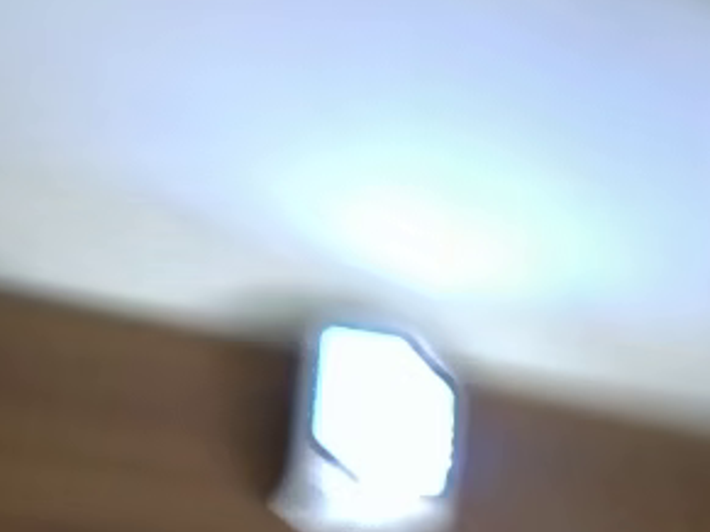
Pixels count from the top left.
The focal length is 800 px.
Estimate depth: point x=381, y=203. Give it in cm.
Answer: 45.6
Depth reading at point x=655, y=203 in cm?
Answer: 46.1
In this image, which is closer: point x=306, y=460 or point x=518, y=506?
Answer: point x=306, y=460
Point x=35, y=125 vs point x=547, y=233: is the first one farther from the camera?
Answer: nope
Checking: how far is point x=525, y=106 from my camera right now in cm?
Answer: 39.6
